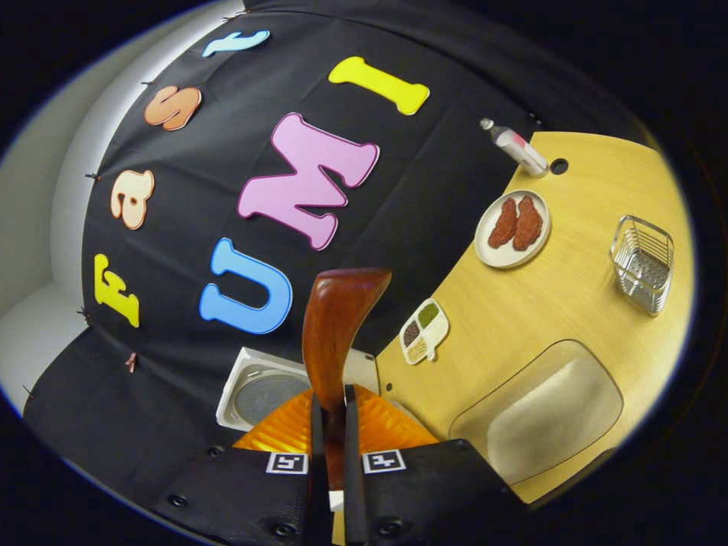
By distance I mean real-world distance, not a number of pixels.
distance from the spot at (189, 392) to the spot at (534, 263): 125.8 centimeters
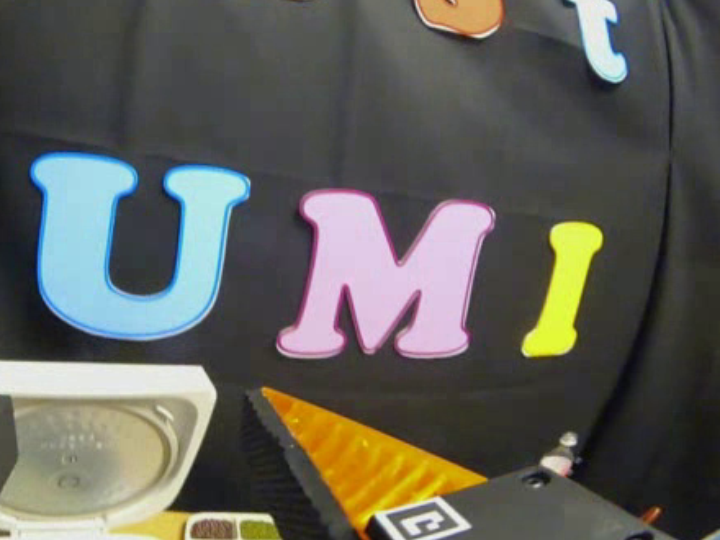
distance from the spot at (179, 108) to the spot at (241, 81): 11.2 centimeters
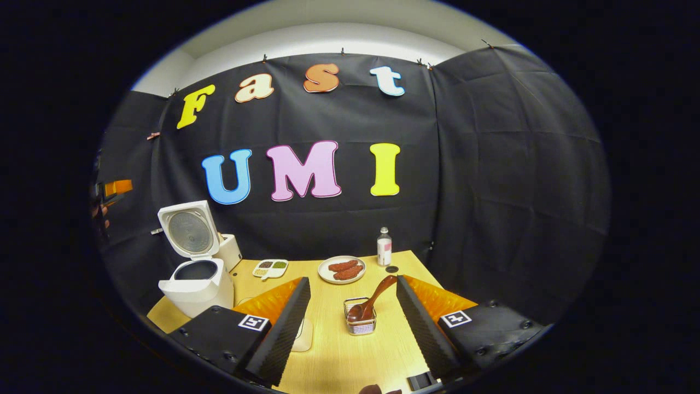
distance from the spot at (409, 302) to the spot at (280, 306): 8.8 centimeters
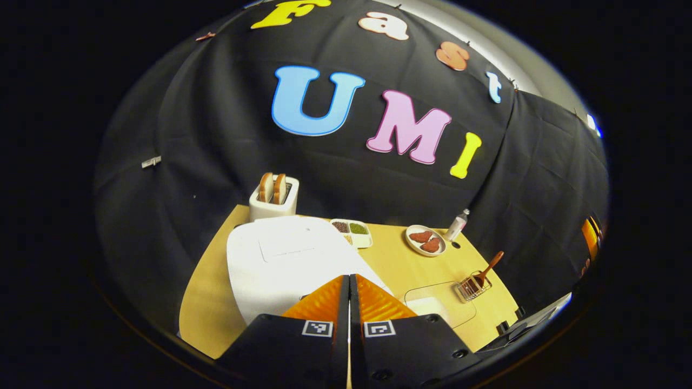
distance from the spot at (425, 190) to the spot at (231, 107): 95.3 centimeters
